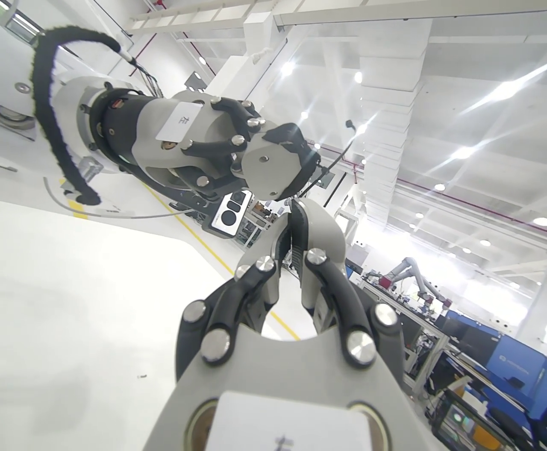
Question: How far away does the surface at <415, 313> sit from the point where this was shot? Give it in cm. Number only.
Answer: 292.8

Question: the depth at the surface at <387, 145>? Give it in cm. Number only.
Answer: 511.2

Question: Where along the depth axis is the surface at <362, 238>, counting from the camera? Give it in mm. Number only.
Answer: 7328

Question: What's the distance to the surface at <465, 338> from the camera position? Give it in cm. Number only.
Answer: 260.9

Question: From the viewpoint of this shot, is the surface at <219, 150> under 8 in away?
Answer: Yes.

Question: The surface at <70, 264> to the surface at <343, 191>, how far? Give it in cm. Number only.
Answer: 755.1

